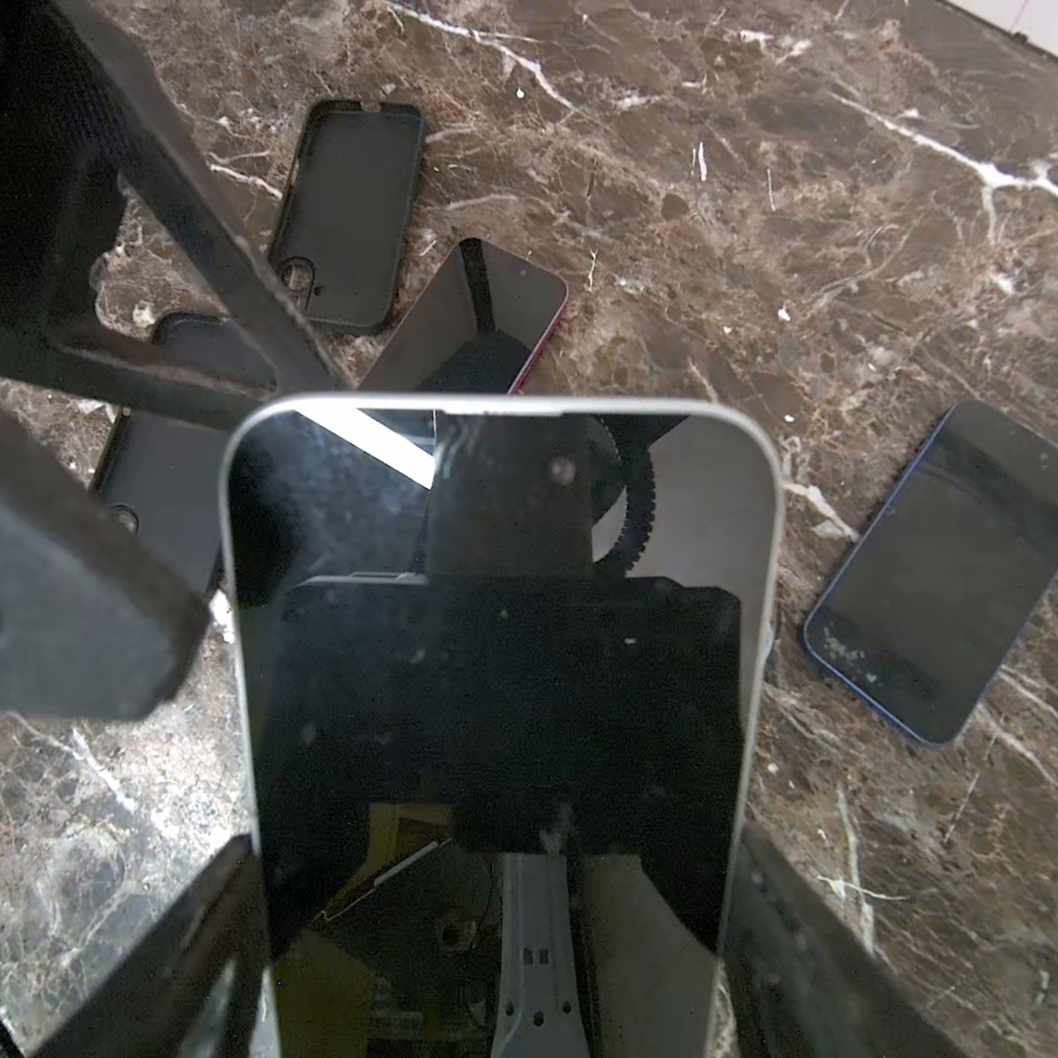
Length of the phone @ (922, 611) (longest side)? A rough figure will do.
Around 15 cm, longest side.
Do you think the black case @ (334, 251) or the phone @ (922, 611) is closer to the camera?
It looks like the phone is nearer.
